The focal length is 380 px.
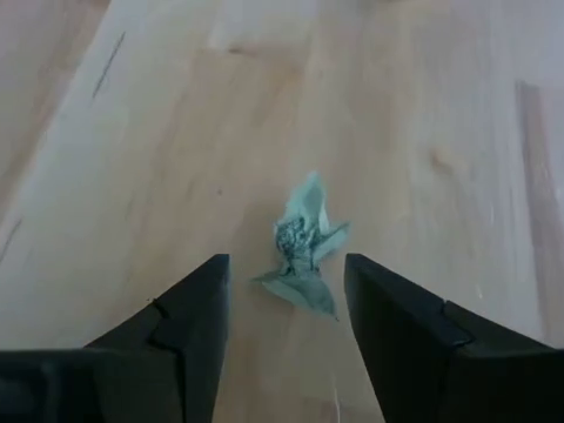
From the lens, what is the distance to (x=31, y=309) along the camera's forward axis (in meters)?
0.109

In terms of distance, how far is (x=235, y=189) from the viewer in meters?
0.132

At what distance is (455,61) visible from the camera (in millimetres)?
168

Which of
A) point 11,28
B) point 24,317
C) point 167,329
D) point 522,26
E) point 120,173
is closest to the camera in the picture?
point 167,329

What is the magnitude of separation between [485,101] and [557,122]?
2.9cm

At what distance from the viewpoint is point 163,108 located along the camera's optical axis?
5.60 inches

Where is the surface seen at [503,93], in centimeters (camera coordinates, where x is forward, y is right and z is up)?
(16.3, 9.2, 4.9)

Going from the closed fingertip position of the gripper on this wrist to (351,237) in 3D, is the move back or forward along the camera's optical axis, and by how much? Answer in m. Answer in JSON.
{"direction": "forward", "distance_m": 0.020}

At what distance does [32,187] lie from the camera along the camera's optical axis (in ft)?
0.407

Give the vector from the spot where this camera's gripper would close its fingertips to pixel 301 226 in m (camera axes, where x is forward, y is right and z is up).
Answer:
(0.013, 0.002, 0.013)

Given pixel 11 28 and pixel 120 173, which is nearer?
pixel 120 173

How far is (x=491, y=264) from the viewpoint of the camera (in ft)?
0.432

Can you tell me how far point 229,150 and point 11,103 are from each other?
84 millimetres

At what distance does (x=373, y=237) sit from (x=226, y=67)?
0.290 feet

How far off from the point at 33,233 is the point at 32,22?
95 mm

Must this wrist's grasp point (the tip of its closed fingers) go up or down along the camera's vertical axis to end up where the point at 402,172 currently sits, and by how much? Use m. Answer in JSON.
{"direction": "up", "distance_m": 0.032}

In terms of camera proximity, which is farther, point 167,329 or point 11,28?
point 11,28

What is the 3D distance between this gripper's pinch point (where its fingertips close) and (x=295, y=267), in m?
0.010

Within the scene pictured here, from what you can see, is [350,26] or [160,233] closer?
[160,233]

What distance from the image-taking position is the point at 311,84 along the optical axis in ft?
0.507

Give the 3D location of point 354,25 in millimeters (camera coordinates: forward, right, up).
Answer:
(170, 32, 82)

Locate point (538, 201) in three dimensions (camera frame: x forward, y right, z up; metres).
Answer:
(0.144, 0.093, 0.004)

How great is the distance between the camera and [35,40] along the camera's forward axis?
0.149m

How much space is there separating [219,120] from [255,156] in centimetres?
2.1

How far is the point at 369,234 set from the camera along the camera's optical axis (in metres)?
0.131

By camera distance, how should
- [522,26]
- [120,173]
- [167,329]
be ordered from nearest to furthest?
[167,329] → [120,173] → [522,26]

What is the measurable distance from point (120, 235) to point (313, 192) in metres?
0.064
